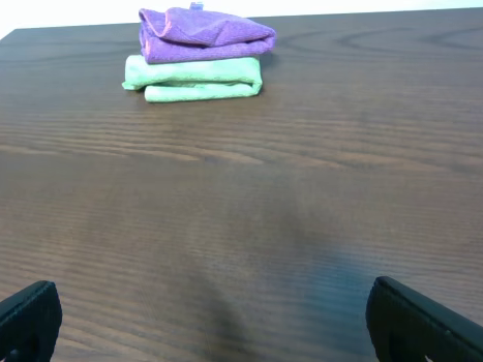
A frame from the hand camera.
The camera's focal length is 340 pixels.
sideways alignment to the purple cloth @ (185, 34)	24 mm to the left
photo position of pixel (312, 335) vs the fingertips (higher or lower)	lower
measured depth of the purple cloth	366 mm
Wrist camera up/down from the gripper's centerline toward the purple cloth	up
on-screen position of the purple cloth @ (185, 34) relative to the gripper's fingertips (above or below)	above
